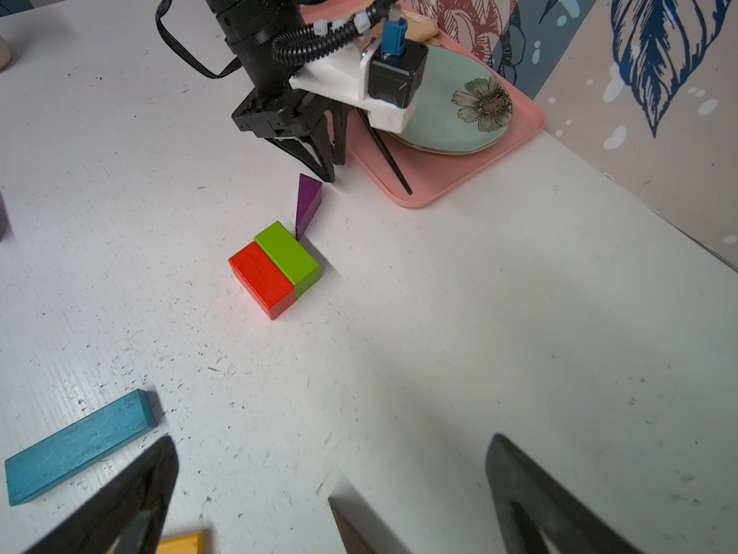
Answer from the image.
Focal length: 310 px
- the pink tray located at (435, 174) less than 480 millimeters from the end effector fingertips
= yes
